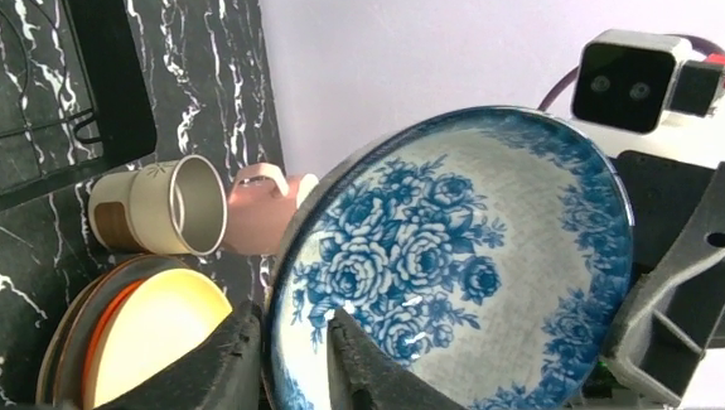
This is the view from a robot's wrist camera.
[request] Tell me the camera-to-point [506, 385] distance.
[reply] 189 mm.
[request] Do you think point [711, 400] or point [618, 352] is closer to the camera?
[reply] Point [618, 352].
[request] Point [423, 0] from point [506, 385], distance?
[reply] 651 mm.
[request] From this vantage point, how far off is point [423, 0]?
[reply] 750 mm.
